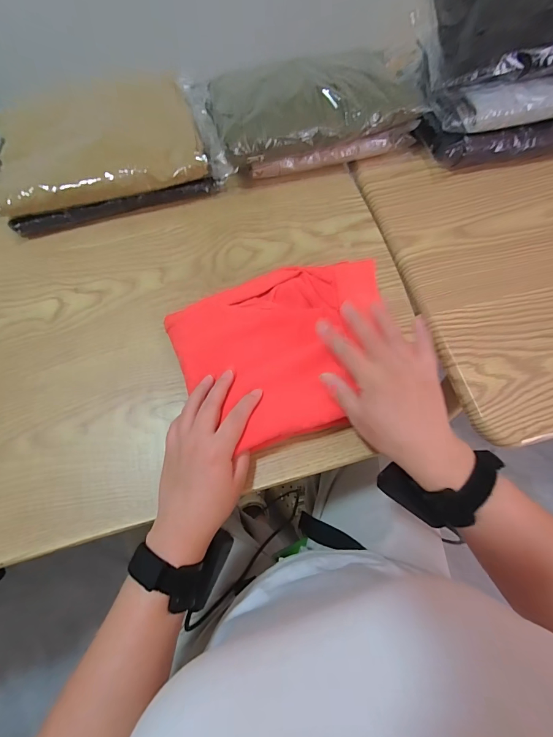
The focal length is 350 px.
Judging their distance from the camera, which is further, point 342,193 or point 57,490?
point 342,193

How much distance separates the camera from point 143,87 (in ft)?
1.653

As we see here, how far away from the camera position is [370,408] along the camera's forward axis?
12.28 inches

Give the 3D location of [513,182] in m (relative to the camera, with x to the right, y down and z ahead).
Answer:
(0.337, -0.264, 0.495)

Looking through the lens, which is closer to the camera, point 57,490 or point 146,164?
point 57,490

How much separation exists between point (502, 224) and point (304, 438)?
0.400 meters

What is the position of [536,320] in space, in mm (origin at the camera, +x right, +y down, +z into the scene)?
(310, -57, 416)

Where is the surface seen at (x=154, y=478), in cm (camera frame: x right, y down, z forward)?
(-12.4, 11.2, 35.5)

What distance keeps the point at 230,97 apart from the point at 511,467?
1.217m

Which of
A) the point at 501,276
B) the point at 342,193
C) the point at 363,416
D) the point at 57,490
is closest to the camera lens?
the point at 363,416

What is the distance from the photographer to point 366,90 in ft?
1.490

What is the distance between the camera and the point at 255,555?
0.548m

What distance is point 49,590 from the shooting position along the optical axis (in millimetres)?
968

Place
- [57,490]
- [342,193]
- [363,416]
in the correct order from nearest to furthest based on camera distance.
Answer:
[363,416]
[57,490]
[342,193]

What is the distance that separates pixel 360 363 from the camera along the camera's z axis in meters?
0.322

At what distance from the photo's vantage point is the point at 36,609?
945 millimetres

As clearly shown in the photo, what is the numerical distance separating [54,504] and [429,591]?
34.5 centimetres

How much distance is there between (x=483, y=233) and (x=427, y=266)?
10.3 centimetres

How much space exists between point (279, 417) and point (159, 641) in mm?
202

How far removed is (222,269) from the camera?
0.448 metres

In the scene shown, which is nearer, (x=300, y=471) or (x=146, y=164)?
(x=300, y=471)

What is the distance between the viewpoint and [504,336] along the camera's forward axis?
409 millimetres
